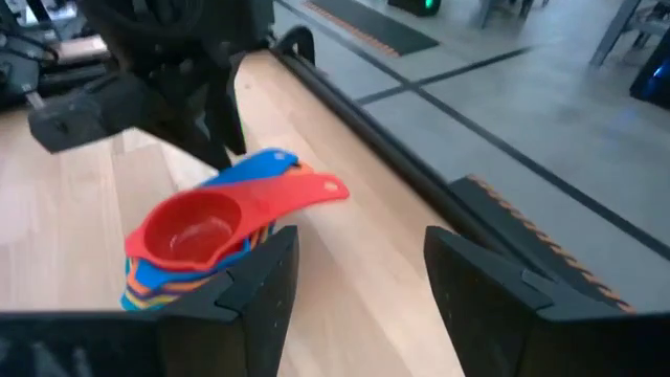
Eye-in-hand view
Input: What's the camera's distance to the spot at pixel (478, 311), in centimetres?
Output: 7.9 centimetres.
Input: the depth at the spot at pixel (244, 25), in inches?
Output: 7.6 inches.
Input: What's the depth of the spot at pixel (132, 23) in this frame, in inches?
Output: 7.4 inches.
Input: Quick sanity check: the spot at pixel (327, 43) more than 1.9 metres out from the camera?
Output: Yes.
